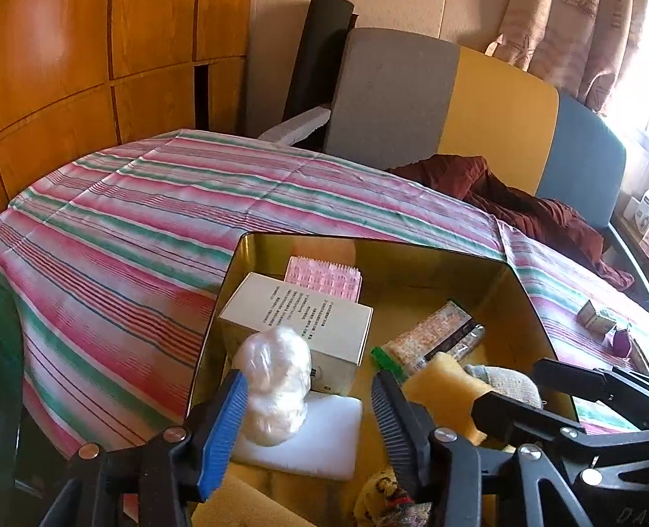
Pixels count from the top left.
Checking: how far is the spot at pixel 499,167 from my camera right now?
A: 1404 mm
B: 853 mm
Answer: B
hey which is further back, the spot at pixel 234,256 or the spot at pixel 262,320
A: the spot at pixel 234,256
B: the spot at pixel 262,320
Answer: A
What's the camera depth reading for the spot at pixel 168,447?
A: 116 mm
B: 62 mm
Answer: B
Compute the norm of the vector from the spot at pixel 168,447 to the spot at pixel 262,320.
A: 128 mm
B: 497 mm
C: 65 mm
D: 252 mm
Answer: A
